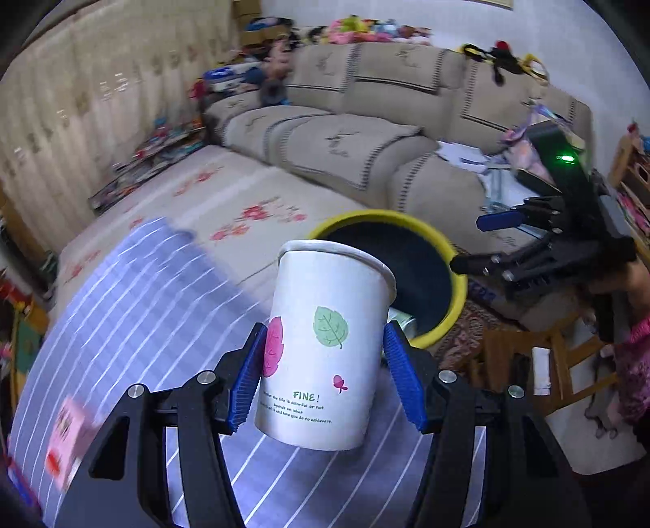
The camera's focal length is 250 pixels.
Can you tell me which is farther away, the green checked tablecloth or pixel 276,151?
I can't tell, because I don't see any green checked tablecloth.
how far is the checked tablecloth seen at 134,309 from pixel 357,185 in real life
38.6 in
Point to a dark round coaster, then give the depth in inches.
I can't answer that: there isn't a dark round coaster in the photo.
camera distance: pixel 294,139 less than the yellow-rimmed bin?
no
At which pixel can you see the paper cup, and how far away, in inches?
325,345, 3.5 in
